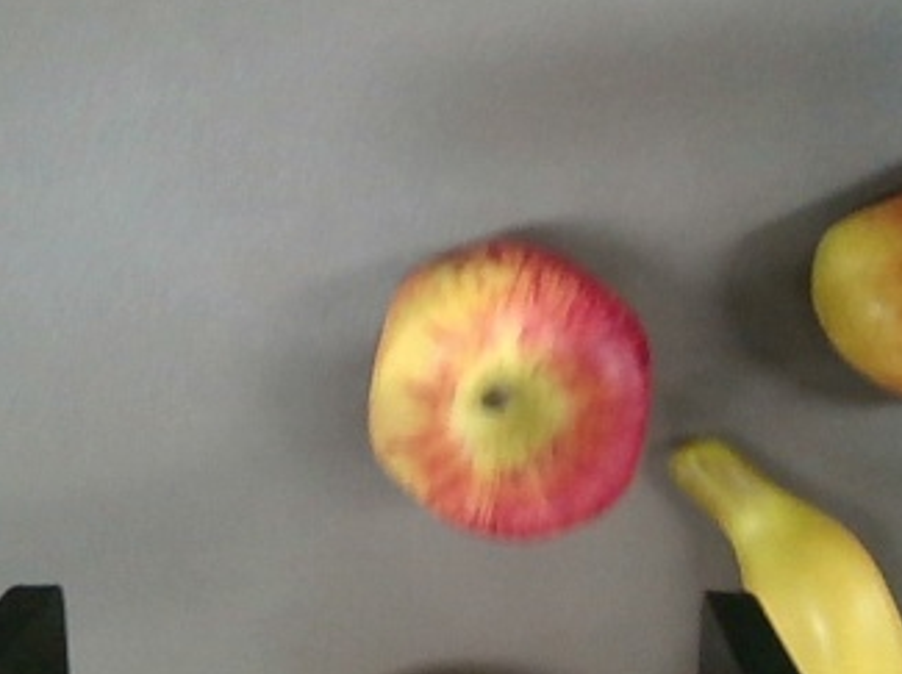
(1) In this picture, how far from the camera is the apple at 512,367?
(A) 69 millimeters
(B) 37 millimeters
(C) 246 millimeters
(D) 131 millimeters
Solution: C
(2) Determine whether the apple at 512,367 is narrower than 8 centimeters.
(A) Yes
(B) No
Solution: A
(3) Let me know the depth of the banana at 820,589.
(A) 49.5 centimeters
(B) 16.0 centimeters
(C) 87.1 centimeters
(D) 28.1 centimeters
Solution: D
